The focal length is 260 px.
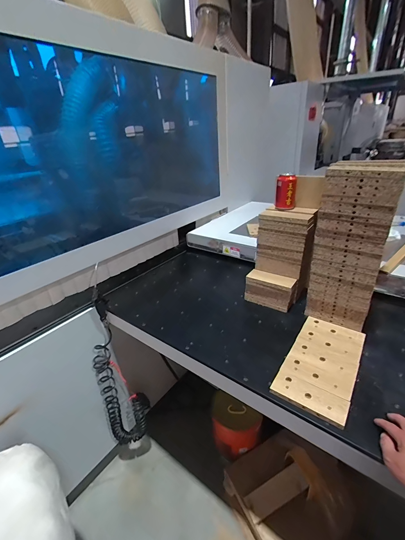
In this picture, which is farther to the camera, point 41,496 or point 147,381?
point 147,381

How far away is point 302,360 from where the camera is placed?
2.267ft

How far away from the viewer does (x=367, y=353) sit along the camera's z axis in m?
0.713

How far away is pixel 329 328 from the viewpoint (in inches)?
31.29

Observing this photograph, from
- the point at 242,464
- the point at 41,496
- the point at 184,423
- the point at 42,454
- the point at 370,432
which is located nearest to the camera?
the point at 370,432

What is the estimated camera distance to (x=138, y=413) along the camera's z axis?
1238mm

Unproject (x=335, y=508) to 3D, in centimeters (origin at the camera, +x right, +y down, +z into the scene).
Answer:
(50.4, 90.4, 96.8)

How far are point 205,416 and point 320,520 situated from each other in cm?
72.8

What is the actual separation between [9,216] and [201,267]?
1.037 meters

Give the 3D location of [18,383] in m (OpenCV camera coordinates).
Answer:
(-0.634, 0.394, 0.881)

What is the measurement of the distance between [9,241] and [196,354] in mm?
632

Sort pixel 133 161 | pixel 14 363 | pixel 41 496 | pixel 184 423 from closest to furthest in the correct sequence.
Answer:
pixel 41 496
pixel 14 363
pixel 184 423
pixel 133 161

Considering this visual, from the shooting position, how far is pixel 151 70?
46.63 inches

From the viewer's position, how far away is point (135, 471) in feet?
4.123

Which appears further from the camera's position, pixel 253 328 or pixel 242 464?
pixel 242 464

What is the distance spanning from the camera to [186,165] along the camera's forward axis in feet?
5.936

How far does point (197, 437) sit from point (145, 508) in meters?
0.441

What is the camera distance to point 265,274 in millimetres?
918

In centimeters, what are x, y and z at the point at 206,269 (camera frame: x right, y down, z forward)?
(1.9, -0.2, 120.6)

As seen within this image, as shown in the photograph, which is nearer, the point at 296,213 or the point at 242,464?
the point at 296,213

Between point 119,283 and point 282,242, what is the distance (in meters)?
0.704

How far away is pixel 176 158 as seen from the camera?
1841 millimetres

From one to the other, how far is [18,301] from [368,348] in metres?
1.080
